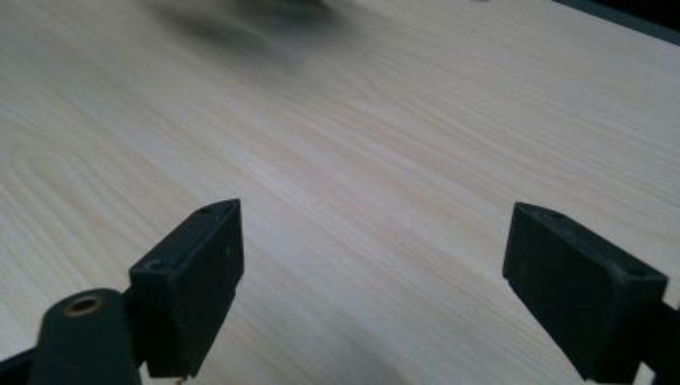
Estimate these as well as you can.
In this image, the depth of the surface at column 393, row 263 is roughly 162 millimetres.
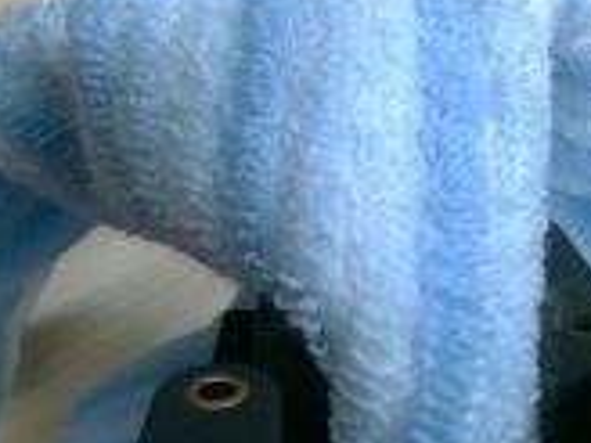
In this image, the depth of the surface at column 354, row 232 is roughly 78 millimetres.
